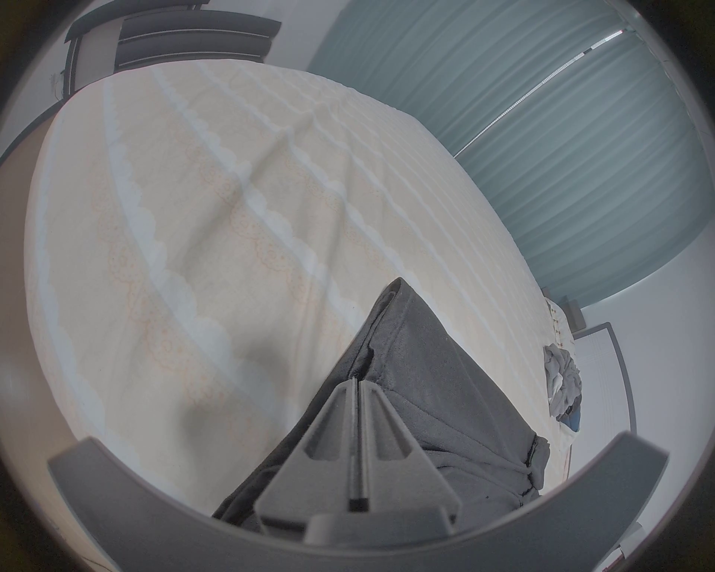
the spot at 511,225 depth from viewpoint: 1174 millimeters
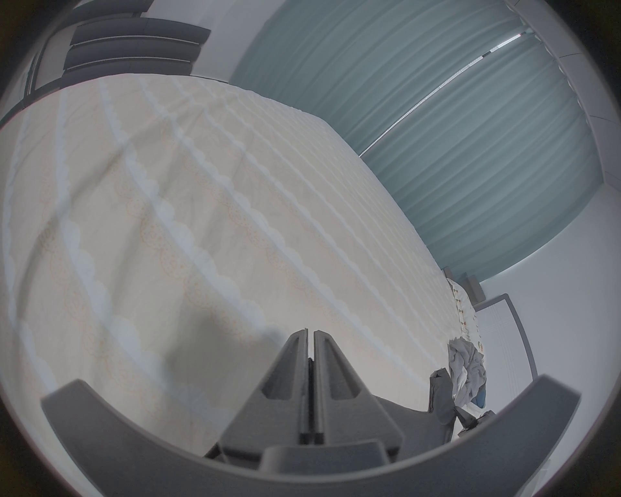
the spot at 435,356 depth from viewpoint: 327 millimeters
